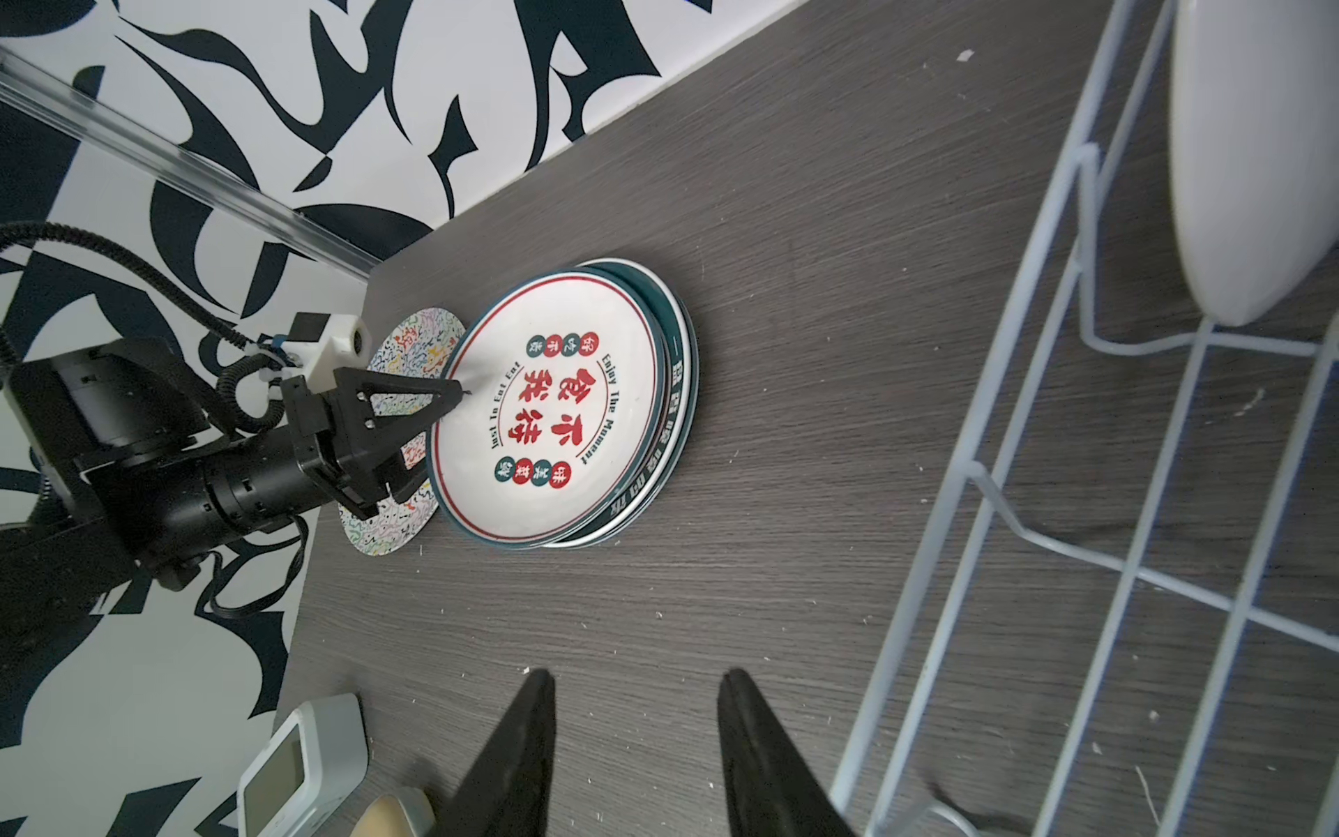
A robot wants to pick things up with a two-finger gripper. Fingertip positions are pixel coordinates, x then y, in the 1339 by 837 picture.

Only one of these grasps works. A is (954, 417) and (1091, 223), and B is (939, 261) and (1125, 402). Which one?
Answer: B

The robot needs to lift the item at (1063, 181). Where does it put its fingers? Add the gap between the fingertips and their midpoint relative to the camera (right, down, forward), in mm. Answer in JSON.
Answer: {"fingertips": [[944, 389], [1049, 412]], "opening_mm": 27, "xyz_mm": [110, -7, 145]}

